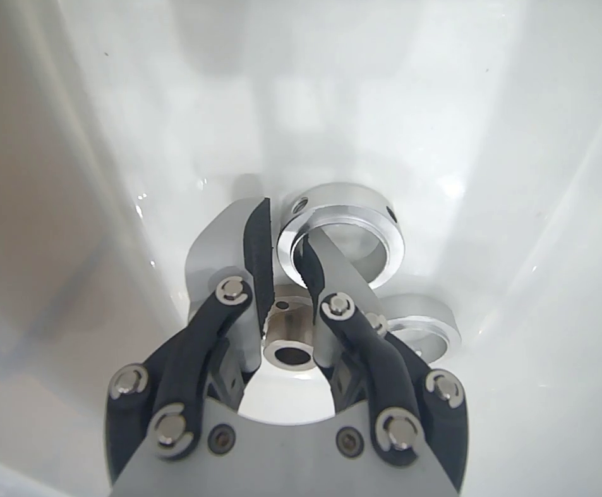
Looking at this photo, what's the depth of the short metal bushing located at (286, 348)? Answer in a sentence.
The z-distance from the camera to the short metal bushing located at (286, 348) is 6.0 inches.
I want to know how far the spot at (7, 219) is from the camera. Answer in a sentence.
Relative to the camera, the spot at (7, 219) sits at a depth of 3.1 inches.
Give me the depth of the spot at (2, 147). Answer in a sentence.
In camera coordinates, the spot at (2, 147) has a depth of 3.0 inches.
Between the short metal bushing located at (286, 348) and the spot at (161, 253), how far is it? Answer in a sentence.
The direct distance between the spot at (161, 253) and the short metal bushing located at (286, 348) works out to 3.0 inches.
Give me the range from the camera to the spot at (215, 71). Answer in a sentence.
The estimated depth of the spot at (215, 71) from the camera is 3.5 inches.
Which of these two is further from the camera: the spot at (161, 253), the spot at (288, 79)? Answer in a sentence.
In this photo, of the spot at (161, 253) and the spot at (288, 79), the more distant one is the spot at (161, 253).
